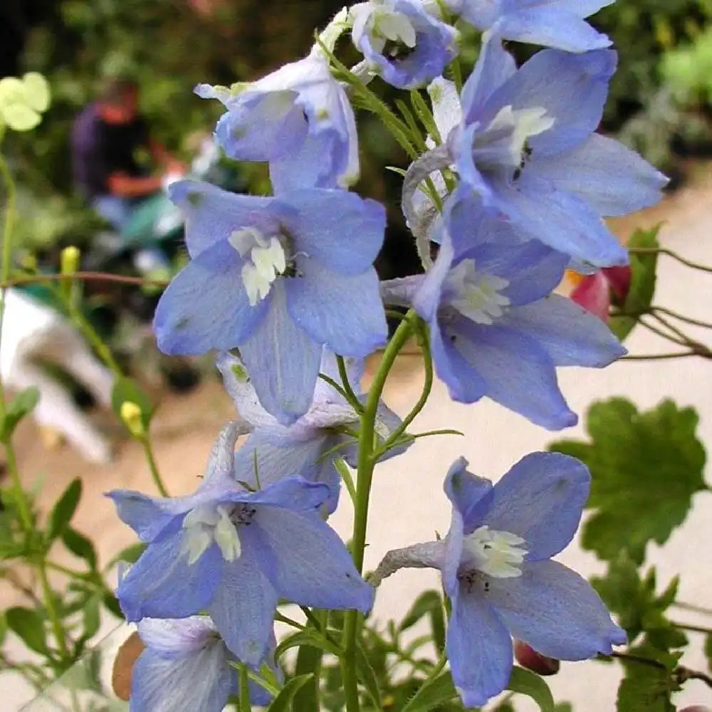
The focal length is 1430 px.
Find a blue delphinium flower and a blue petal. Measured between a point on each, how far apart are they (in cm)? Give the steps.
Blue delphinium flower: at (237, 554), depth ~ 22.1 cm
Blue petal: at (281, 360), depth ~ 22.0 cm
Offset in the image plane ~ 3.1 cm
Depth offset = 22.1 - 22.0 = 0.1 cm
Straight-line distance = sqrt(offset in the image plane**2 + depth offset**2) = sqrt(3.1**2 + 0.1**2) = 3.1 cm
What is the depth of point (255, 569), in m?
0.23
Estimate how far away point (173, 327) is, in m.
0.21
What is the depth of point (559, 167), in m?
0.22
